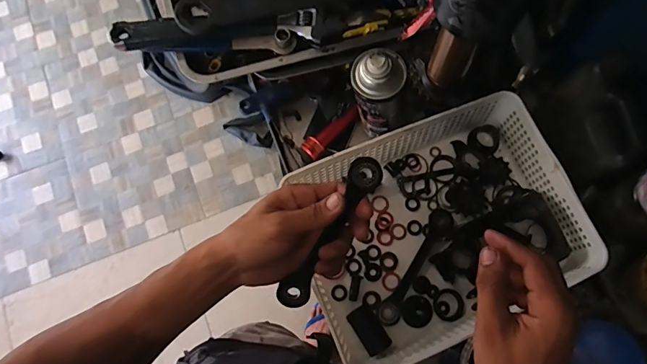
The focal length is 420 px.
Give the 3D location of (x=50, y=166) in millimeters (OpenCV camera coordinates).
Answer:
(-997, -59, 1645)

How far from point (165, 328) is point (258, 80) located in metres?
0.383

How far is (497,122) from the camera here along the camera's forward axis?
0.565 metres

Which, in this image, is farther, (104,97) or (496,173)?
(104,97)

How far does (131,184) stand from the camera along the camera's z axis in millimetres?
1602

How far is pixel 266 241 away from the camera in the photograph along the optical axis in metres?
0.367

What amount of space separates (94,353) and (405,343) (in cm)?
32.6

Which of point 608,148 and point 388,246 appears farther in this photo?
point 388,246

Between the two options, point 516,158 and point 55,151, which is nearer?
point 516,158

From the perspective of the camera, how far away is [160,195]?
1564 millimetres

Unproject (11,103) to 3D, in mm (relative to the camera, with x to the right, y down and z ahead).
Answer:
(-1193, -304, 1737)

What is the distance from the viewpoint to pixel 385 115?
0.495 m

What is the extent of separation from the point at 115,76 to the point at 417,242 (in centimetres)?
155.4

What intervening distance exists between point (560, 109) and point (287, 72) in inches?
14.11

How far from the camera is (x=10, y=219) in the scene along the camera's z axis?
1612mm

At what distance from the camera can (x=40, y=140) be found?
65.97 inches

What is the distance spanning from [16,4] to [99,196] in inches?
36.71

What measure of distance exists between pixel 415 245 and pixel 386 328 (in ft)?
0.365

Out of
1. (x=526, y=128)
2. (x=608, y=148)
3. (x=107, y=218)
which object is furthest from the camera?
(x=107, y=218)

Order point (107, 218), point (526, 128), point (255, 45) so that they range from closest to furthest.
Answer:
point (526, 128) → point (255, 45) → point (107, 218)

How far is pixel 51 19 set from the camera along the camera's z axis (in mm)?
1825

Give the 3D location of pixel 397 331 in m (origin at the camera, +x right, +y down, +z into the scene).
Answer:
(0.094, 0.188, 0.517)

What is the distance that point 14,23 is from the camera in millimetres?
1818
